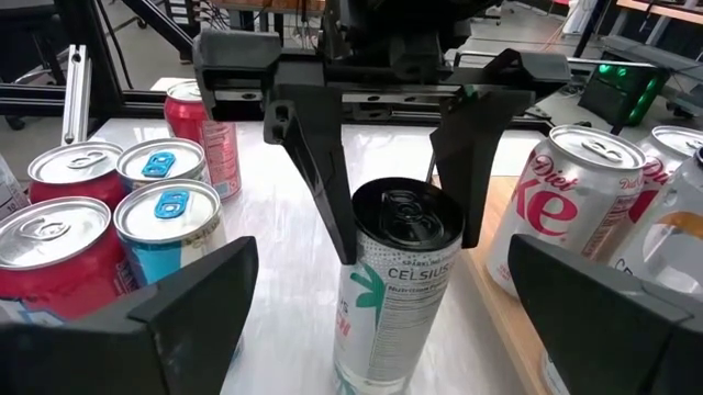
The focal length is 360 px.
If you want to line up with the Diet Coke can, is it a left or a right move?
right
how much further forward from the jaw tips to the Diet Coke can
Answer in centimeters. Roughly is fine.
approx. 10 centimetres
